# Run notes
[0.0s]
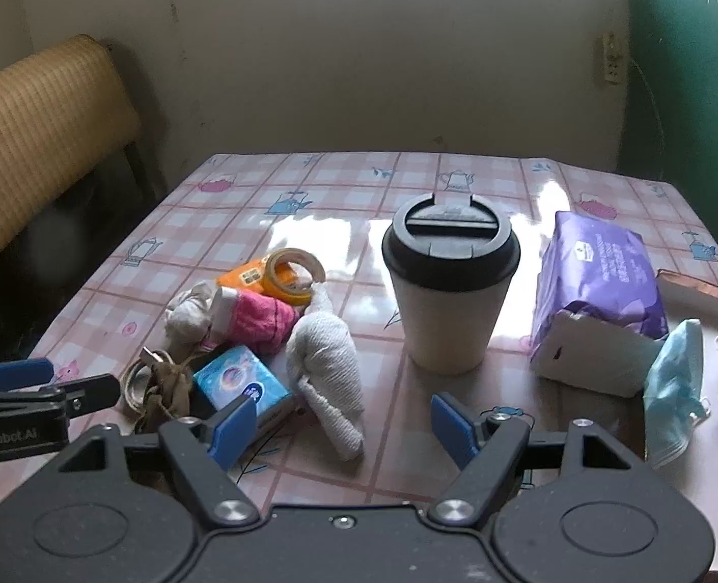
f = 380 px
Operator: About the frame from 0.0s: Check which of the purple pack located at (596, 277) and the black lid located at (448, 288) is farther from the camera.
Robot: purple pack
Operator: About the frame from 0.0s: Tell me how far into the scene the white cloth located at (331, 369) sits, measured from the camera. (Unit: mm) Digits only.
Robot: 257
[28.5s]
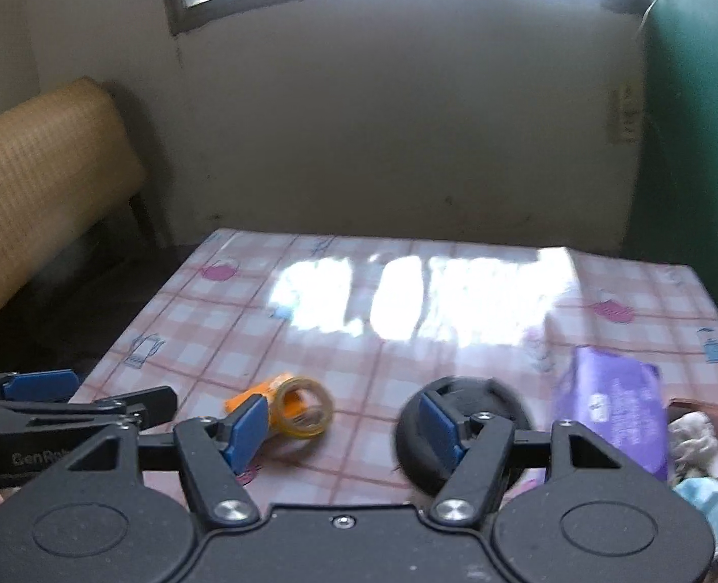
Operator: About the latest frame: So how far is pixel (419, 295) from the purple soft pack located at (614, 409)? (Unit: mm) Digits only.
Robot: 292
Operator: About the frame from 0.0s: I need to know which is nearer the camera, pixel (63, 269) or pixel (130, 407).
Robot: pixel (130, 407)
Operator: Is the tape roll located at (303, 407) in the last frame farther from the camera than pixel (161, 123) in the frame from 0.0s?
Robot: No.
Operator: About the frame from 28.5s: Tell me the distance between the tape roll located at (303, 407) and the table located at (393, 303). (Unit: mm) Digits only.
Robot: 189
